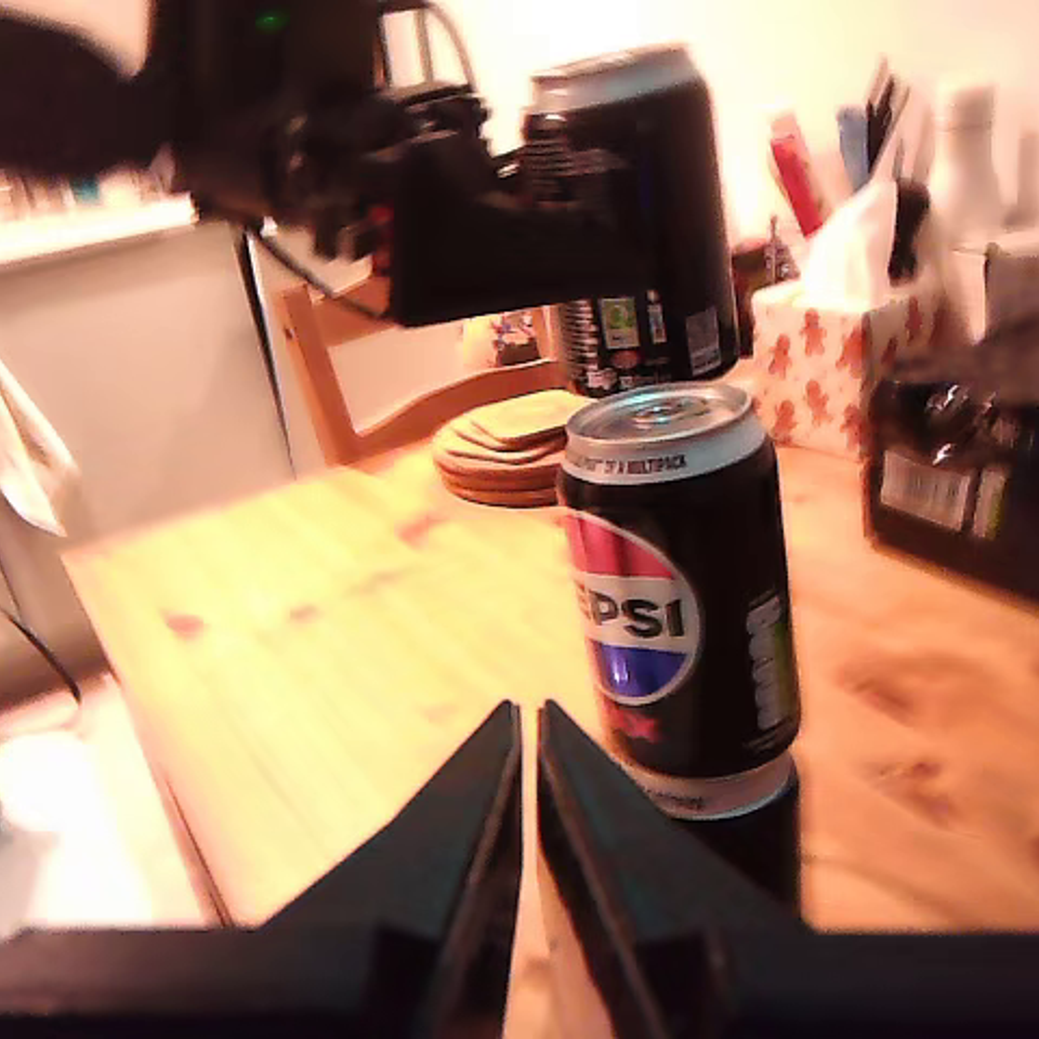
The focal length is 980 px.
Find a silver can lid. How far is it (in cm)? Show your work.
Position in the image: (654, 433)
Edge pixels: (567, 448), (753, 419)
Span in the image = √((753 - 567)² + (448 - 419)²) = 188 px
Actual span ≈ 5.2 cm
Depth = focal length × actual span / span in the image = 980 × 5.2 / 188 = 27.1 cm
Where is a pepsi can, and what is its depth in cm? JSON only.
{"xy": [667, 477], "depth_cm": 26.1}
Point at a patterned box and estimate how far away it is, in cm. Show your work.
Position in the image: (817, 356)
Edge pixels: (846, 305), (853, 457)
Span in the image = √((853 - 846)² + (457 - 305)²) = 152 px
Actual span ≈ 12.0 cm
Depth = focal length × actual span / span in the image = 980 × 12.0 / 152 = 77.4 cm
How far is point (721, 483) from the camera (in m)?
0.263
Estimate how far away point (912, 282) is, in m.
0.783
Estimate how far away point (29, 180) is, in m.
0.366
